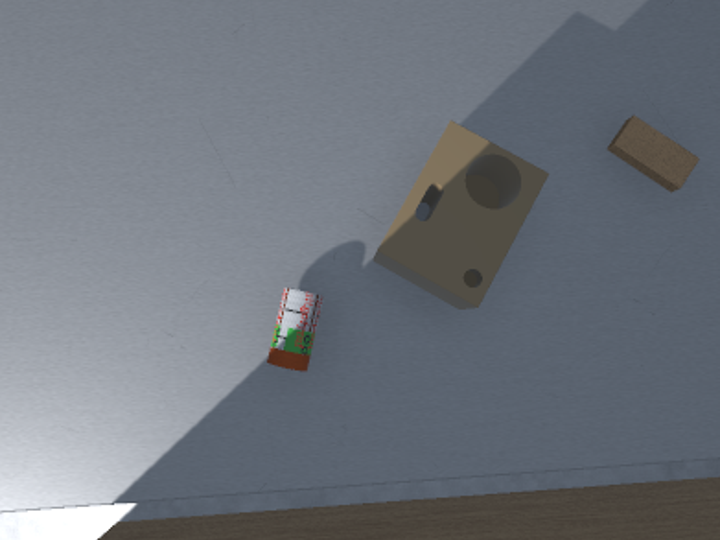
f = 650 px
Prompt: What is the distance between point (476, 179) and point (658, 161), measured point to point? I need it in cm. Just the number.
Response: 15.3

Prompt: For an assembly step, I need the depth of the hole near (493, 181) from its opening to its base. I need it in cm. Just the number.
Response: 6.8

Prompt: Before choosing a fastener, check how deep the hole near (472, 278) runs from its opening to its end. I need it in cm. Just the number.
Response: 1.9

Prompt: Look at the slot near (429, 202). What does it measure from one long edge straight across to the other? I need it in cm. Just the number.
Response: 1.2

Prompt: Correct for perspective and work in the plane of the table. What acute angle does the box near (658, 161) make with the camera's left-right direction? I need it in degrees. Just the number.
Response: 36

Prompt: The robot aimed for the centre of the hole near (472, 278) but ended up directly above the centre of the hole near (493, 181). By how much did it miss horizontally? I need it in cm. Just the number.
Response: 7.3

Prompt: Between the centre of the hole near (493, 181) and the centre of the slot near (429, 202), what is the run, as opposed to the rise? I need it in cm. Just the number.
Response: 5.0

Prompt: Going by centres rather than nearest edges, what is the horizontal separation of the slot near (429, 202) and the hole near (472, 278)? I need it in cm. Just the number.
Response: 6.3

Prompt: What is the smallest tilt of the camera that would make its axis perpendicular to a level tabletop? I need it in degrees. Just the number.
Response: 5

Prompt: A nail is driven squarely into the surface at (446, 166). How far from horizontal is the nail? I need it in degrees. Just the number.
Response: 90

